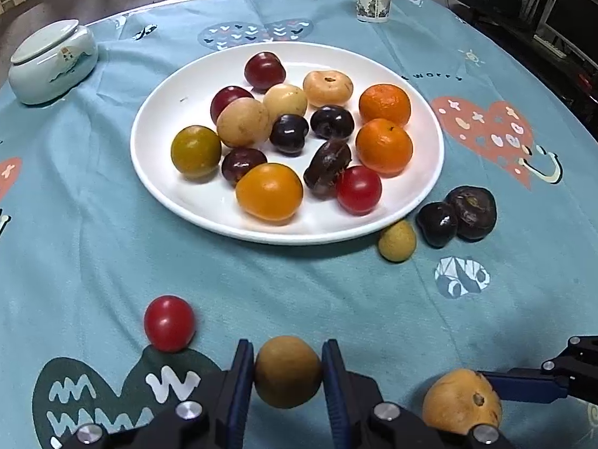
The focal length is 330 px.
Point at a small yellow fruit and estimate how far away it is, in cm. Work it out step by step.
Pixel: (398, 241)
Endpoints: (379, 253), (416, 233)
Size in pixels = sqrt((416 - 379)**2 + (253 - 233)**2) = 42 px
Real size ~ 2.8 cm
Distance from the camera = focal length * real size / size in pixels = 330 * 2.8 / 42 = 22.0 cm
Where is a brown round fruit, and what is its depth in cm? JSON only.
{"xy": [287, 372], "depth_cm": 11.2}
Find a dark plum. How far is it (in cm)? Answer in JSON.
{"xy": [437, 224], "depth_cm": 21.2}
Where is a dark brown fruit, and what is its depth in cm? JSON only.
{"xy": [472, 213], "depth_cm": 21.7}
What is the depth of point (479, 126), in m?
0.295
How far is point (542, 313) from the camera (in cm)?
19.8
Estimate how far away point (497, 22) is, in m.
0.760
